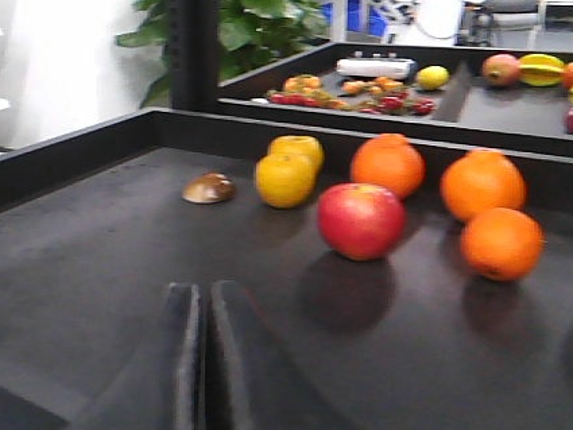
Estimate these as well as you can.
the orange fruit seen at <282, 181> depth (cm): 91.2
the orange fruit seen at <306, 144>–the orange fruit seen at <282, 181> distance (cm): 11.3
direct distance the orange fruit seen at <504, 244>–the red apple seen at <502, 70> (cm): 95.6
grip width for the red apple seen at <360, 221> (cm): 9.8
